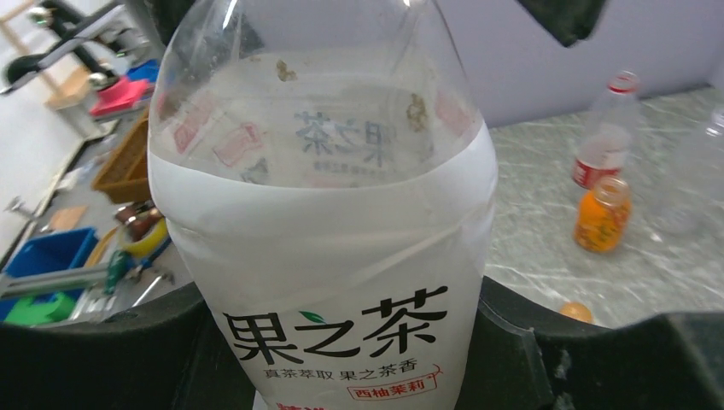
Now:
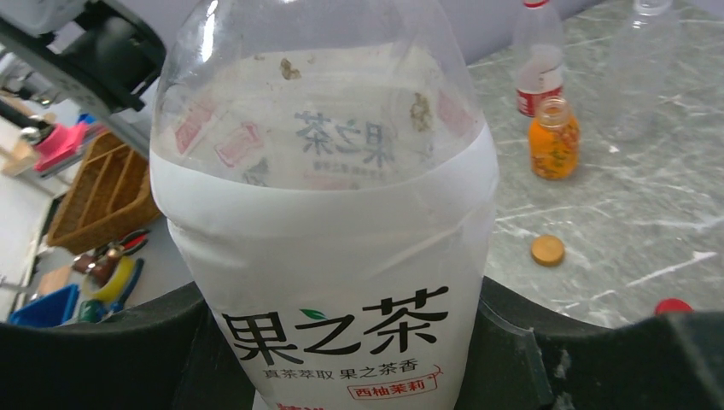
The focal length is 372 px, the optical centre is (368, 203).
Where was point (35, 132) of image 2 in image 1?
[102, 79]
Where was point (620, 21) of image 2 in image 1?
[686, 120]
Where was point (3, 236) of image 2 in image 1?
[32, 164]
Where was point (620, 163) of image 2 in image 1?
[660, 252]
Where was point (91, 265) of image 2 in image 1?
[132, 218]
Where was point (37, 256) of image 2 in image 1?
[56, 190]
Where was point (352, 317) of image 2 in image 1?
moved
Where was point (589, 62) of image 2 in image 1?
[646, 149]
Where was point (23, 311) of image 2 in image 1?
[34, 241]
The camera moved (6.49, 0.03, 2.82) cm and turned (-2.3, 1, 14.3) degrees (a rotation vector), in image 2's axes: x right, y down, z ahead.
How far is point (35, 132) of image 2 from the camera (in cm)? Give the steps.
Same point in image 1: (102, 79)
Lens distortion: small
With the camera's turn undone = (102, 79) rotated by (2.3, -1, -14.3) degrees = (64, 133)
Disparity in x = 64 - 35 = 29 px
Pixels from centre = 64 - 368 = -304 px
Depth = (focal length * move right - pixels from centre * move ahead) / disparity = (372 * 6.49 - (-304) * 2.82) / 29 = (2414.28 - (-857.28)) / 29 = 3271.56 / 29 = 112.8 cm
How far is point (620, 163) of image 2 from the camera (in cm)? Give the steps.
Same point in image 1: (660, 252)
Lens distortion: small
With the camera's turn undone = (660, 252) rotated by (2.3, -1, -14.3) degrees = (651, 165)
Disparity in x = 651 - 620 = 31 px
Pixels from centre = 651 - 368 = 283 px
Depth = (focal length * move right - pixels from centre * move ahead) / disparity = (372 * 6.49 - 283 * 2.82) / 31 = (2414.28 - 798.06) / 31 = 1616.22 / 31 = 52.1 cm
